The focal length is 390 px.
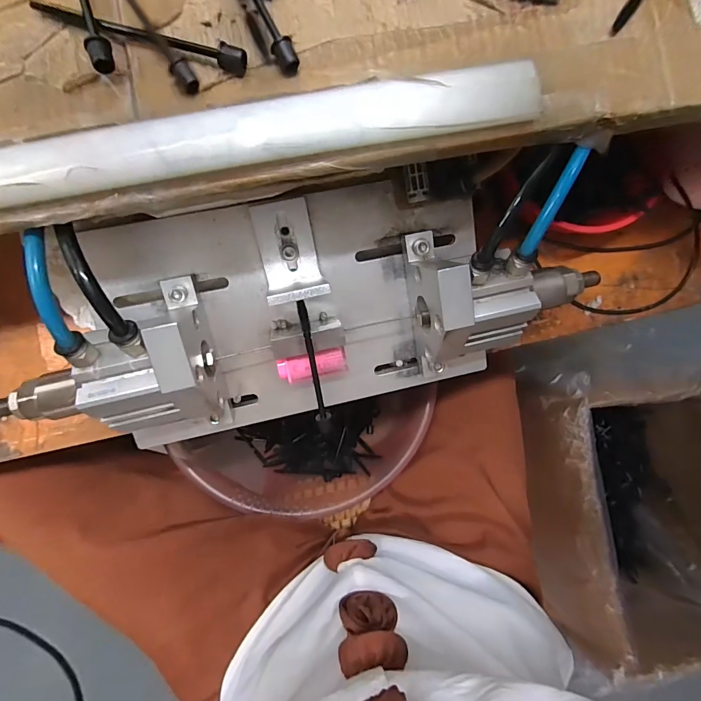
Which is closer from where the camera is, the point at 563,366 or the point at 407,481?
the point at 407,481

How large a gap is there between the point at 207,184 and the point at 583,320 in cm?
32.0

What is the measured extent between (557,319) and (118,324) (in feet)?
1.089

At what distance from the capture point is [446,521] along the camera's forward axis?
0.458 m

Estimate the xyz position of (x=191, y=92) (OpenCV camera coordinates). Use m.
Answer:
(-0.076, -0.123, 0.180)

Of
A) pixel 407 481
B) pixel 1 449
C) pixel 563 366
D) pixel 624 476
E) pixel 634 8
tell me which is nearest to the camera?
pixel 634 8

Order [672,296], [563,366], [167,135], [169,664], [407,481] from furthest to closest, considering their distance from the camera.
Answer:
[563,366] > [407,481] > [169,664] > [672,296] > [167,135]

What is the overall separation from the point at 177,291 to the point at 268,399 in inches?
4.04

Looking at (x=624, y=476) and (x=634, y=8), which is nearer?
(x=634, y=8)

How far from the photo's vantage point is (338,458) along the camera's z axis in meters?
0.535

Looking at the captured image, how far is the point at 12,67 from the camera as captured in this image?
0.586 feet

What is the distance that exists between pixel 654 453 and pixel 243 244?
3.339ft

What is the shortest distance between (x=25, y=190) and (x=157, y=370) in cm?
10.1

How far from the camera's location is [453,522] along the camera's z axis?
0.455 metres

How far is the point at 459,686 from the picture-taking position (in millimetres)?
221

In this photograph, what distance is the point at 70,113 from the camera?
180 millimetres

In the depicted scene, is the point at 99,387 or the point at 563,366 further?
the point at 563,366

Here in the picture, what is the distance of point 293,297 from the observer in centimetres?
22.3

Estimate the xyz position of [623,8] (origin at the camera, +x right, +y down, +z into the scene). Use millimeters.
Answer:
(140, -176, 192)

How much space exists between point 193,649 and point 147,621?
0.170 ft

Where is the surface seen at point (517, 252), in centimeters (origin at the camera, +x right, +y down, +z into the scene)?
(9.9, -5.9, 23.2)

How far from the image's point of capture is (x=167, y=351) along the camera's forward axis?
8.39 inches

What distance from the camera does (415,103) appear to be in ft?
0.578
